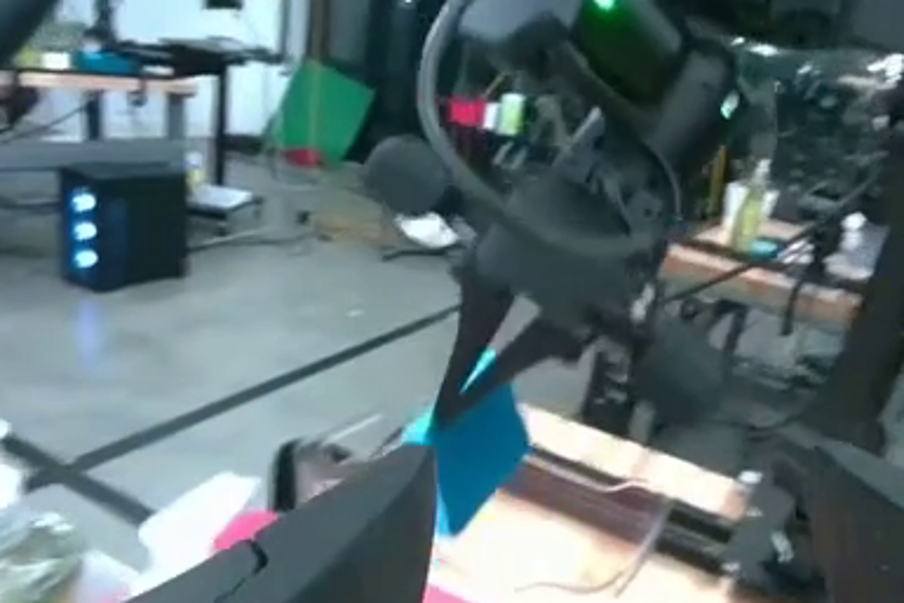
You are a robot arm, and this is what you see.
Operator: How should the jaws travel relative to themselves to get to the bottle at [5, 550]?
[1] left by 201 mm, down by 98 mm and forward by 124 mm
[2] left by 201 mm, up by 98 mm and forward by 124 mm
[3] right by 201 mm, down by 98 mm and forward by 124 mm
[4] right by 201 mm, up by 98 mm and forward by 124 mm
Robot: 1
